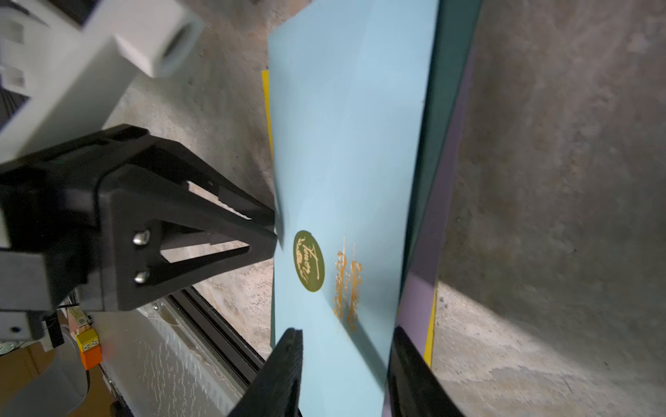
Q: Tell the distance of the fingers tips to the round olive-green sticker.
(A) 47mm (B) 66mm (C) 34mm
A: A
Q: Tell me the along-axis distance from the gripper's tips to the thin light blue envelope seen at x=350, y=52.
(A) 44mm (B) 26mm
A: A
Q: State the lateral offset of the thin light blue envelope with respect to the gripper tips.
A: 3mm right
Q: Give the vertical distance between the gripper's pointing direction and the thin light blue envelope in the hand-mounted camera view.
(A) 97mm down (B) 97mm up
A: B
